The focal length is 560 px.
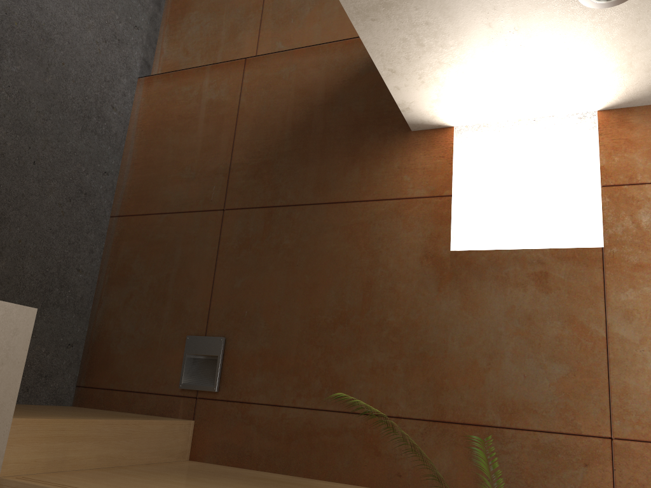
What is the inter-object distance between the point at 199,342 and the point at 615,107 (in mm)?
2163

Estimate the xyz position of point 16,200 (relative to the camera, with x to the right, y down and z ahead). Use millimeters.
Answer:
(-1511, -213, 2760)

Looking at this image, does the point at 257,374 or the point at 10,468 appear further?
the point at 257,374

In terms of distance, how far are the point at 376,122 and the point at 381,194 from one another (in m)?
0.39

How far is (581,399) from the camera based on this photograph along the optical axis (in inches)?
82.6

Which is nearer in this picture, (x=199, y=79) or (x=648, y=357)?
(x=648, y=357)

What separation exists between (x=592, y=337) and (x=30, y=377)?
102 inches

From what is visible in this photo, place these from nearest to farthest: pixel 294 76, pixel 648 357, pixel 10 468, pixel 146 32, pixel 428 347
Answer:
pixel 10 468, pixel 648 357, pixel 428 347, pixel 294 76, pixel 146 32

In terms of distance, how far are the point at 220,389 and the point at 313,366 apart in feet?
1.63

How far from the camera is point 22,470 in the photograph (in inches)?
73.2

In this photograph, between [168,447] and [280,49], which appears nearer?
[168,447]

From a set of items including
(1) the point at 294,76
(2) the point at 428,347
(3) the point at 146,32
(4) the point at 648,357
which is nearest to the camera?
(4) the point at 648,357

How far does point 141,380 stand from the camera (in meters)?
2.90

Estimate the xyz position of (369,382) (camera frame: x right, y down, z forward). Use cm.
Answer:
(19, 60, 243)

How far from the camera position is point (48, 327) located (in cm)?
291

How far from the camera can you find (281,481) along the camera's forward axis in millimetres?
2260

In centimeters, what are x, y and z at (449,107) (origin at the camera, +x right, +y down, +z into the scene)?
(54, -60, 246)

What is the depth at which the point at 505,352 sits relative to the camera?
225 cm

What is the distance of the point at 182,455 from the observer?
262cm

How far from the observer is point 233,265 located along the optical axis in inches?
113

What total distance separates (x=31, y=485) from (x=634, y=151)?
2478 mm

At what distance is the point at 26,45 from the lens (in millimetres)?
2835

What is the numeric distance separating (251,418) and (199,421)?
0.29 meters
